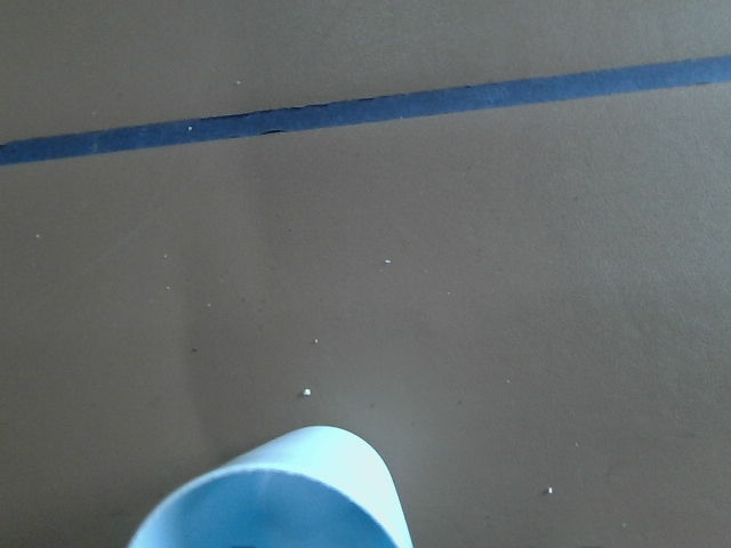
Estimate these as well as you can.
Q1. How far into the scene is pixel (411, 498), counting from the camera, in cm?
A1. Approximately 20.6 cm.

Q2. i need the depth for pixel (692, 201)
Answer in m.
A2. Approximately 0.204 m.

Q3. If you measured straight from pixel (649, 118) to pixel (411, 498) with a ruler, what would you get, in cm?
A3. Approximately 17.5 cm.

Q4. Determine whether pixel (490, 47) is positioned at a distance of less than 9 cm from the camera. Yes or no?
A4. No.

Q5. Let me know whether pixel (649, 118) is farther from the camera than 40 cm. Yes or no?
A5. No.

